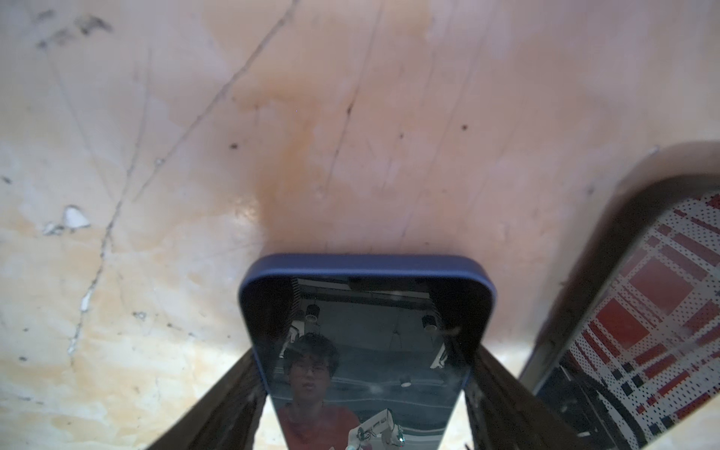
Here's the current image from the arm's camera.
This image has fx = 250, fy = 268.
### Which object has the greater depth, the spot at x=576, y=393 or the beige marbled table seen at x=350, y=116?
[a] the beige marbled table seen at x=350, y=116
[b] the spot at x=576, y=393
[b]

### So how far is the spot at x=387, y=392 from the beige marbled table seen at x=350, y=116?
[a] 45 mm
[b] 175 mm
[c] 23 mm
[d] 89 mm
[d]

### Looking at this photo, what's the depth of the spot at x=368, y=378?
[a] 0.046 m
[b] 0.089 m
[b]

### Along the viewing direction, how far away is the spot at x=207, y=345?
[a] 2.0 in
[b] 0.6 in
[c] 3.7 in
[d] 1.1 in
[c]

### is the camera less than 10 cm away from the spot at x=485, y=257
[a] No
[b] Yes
[b]

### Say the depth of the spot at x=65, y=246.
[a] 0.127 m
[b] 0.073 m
[b]

